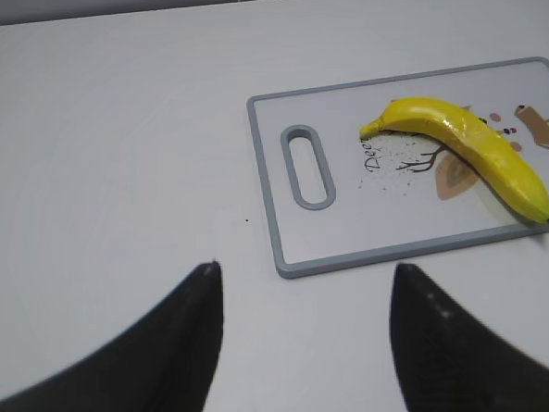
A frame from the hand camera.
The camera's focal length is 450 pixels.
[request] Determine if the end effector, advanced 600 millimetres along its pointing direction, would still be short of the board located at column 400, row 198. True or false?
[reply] false
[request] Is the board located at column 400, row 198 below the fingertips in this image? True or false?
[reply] false
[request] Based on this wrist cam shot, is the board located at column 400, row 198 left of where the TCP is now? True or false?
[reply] false
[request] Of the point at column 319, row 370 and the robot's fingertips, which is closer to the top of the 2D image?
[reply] the robot's fingertips
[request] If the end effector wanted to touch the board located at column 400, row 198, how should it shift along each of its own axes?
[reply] 90 millimetres right; 92 millimetres down; 283 millimetres forward
